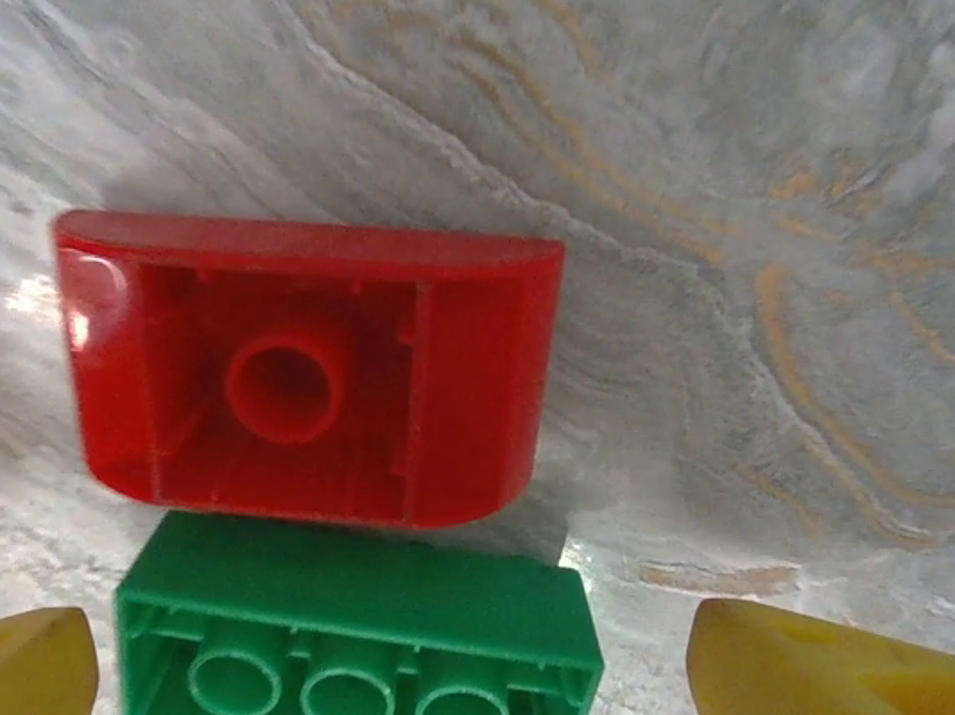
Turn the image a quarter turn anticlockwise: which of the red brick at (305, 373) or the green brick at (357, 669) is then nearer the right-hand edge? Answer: the green brick
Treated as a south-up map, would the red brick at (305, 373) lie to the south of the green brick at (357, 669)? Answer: yes
